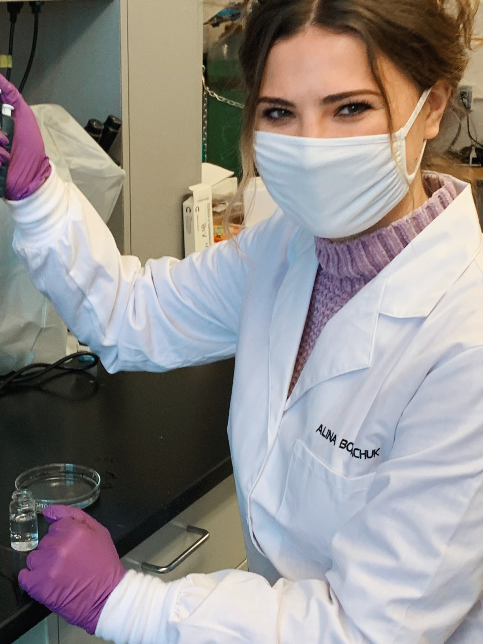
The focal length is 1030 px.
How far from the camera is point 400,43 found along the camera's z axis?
103 cm

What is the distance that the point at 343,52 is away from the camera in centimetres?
102

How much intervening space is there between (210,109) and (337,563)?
1.54 meters

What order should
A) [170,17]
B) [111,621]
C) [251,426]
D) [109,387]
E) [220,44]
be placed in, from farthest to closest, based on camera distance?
[220,44], [170,17], [109,387], [251,426], [111,621]

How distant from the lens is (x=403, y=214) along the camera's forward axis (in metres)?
1.12

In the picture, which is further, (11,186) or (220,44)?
(220,44)

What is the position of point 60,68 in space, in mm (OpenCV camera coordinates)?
(-308, -431, 1718)

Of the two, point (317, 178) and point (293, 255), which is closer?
point (317, 178)

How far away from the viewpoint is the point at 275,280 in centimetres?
125

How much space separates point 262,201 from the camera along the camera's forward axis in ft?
6.01

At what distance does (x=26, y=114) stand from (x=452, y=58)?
529mm

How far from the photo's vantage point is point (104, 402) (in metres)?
1.42

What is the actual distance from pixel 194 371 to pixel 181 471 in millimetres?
341

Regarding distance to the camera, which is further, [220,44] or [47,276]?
[220,44]

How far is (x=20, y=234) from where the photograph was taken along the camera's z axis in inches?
51.5

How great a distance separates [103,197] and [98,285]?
293 millimetres

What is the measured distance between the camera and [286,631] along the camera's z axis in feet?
3.07

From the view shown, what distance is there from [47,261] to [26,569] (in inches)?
18.0

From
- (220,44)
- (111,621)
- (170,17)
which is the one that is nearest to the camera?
(111,621)

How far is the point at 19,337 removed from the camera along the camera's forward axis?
1485mm

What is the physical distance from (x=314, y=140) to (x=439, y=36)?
0.56 ft

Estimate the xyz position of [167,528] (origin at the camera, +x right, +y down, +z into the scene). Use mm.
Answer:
(-88, 242, 1204)

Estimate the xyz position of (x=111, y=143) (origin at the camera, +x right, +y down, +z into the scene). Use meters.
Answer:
(-0.22, -0.29, 1.68)
